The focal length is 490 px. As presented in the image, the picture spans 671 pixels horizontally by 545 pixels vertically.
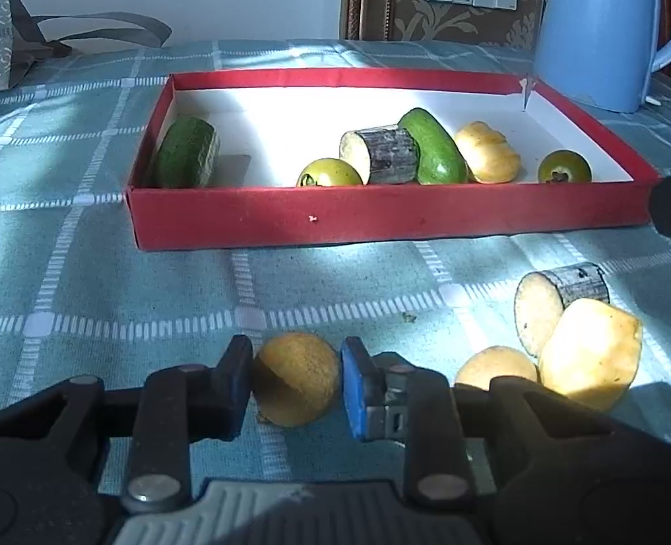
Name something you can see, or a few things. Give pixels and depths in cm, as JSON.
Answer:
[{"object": "blue kettle", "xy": [611, 12], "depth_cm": 43.1}, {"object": "grey-skinned cut chunk", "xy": [559, 300], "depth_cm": 17.3}, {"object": "round yellow fruit", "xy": [297, 381], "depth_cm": 13.4}, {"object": "red tray", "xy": [381, 221], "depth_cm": 23.2}]

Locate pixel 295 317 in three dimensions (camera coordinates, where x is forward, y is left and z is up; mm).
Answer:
(200, 16, -18)

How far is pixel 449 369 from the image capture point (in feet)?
0.605

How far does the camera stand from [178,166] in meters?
0.234

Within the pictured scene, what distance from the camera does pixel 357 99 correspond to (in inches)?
14.68

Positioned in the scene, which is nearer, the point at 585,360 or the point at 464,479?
the point at 464,479

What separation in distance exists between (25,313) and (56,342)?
2.5 centimetres

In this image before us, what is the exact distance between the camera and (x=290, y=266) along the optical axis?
0.226 metres

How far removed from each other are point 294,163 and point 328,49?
323 millimetres

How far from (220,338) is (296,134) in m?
0.189

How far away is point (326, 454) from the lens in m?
0.151

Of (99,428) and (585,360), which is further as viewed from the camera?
(585,360)

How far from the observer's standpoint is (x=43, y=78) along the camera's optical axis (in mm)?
416

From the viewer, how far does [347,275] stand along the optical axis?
0.735 feet

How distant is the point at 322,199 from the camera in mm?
218

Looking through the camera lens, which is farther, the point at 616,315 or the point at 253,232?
the point at 253,232

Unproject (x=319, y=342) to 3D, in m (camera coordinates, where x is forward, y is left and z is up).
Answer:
(0.143, 0.005, -0.021)

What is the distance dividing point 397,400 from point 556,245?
195mm
